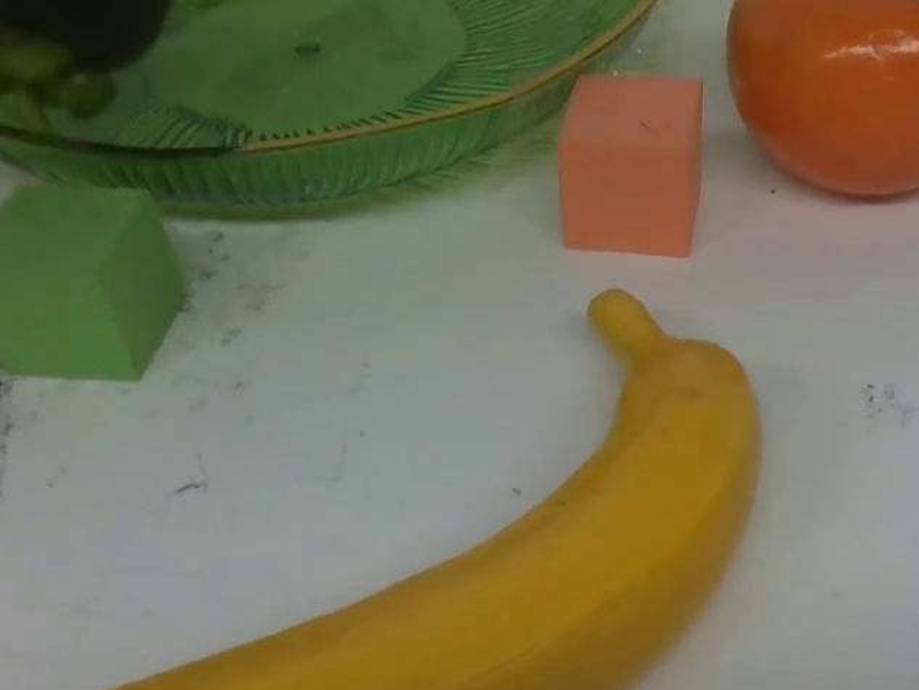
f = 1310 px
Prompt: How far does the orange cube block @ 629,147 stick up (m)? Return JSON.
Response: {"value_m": 0.036}

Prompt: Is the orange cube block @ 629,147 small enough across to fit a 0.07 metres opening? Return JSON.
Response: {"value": true}

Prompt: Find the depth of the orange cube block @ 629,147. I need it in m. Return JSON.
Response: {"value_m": 0.332}

